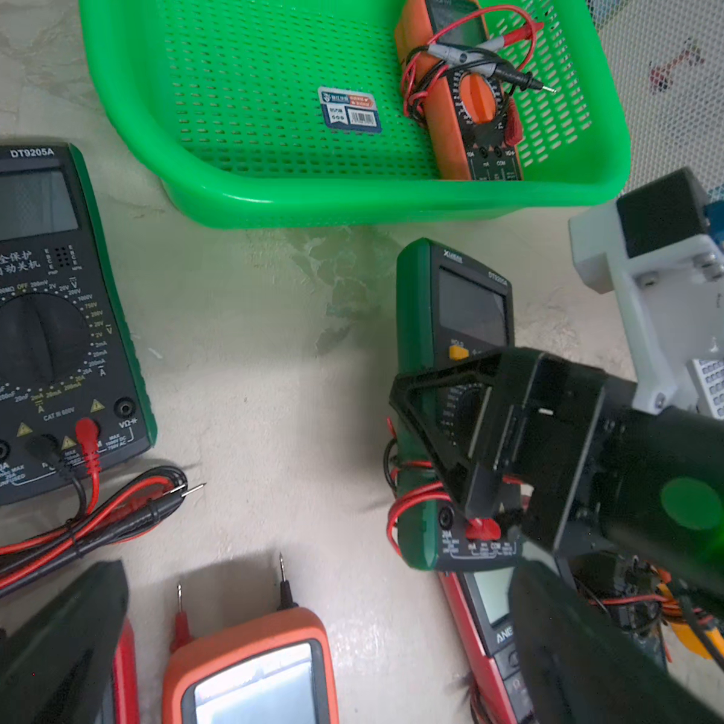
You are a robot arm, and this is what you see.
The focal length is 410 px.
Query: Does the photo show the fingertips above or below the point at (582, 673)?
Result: above
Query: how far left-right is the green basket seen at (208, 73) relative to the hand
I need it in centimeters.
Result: 7.9 cm to the left
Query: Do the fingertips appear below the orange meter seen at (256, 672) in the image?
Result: no
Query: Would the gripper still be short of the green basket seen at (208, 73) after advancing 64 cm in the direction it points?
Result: no
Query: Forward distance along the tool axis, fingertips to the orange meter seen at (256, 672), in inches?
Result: approximately 1.7 in
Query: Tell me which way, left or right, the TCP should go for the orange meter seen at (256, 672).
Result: left
